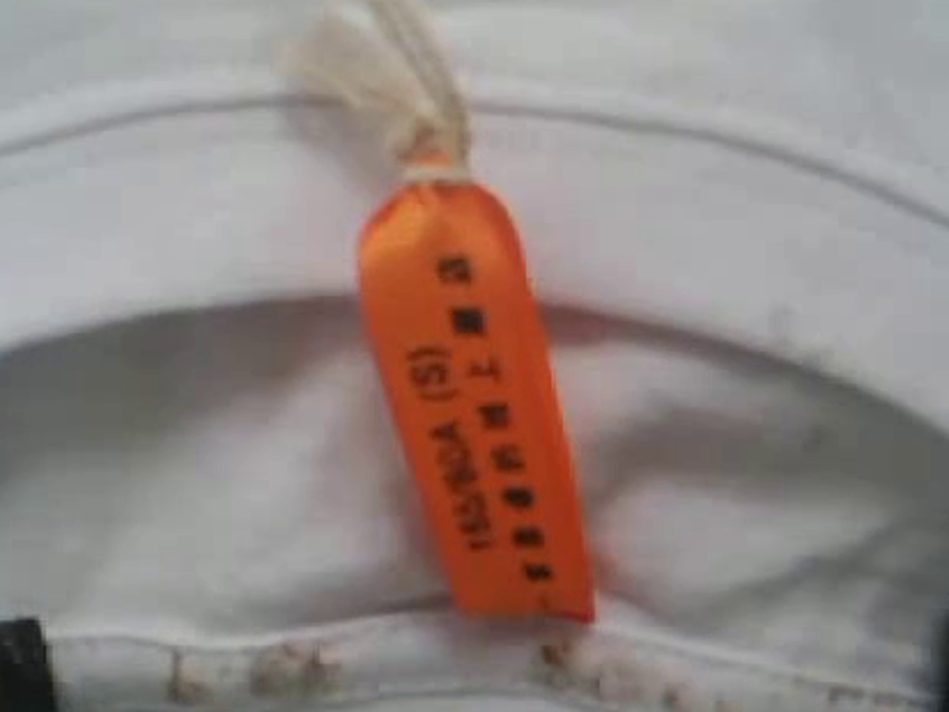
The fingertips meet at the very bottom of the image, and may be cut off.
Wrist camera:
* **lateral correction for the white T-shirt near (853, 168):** right
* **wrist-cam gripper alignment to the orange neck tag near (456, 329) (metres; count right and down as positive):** [+0.00, -0.04]
